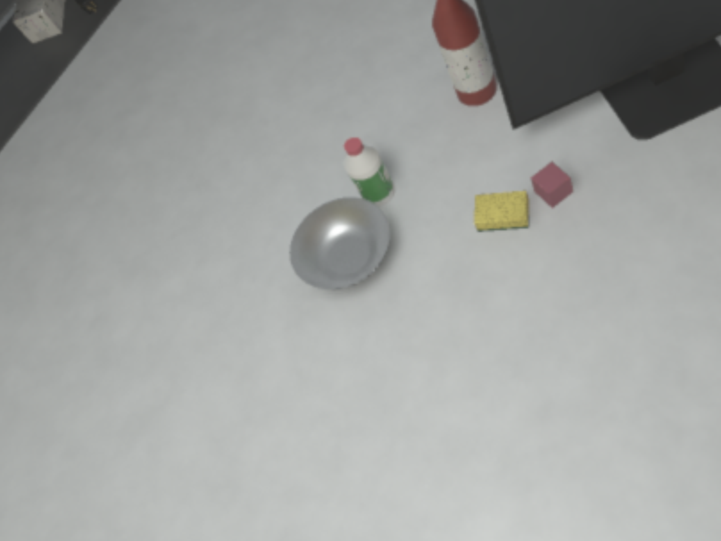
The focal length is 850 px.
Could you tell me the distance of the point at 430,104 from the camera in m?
1.55

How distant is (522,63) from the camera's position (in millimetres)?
1252

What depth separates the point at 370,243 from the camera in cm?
143.9

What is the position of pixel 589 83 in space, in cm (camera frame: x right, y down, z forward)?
(37.0, -30.1, 133.1)

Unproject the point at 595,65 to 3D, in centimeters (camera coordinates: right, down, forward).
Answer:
(37.1, -32.3, 130.1)

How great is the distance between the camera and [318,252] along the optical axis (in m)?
1.46

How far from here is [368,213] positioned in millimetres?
1440

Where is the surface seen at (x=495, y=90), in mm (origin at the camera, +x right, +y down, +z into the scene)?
(244, -326, 1510)

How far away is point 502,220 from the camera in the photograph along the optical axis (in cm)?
134.9

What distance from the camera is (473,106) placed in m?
1.52

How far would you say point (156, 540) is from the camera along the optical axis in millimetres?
1316

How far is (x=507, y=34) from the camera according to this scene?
119.7cm
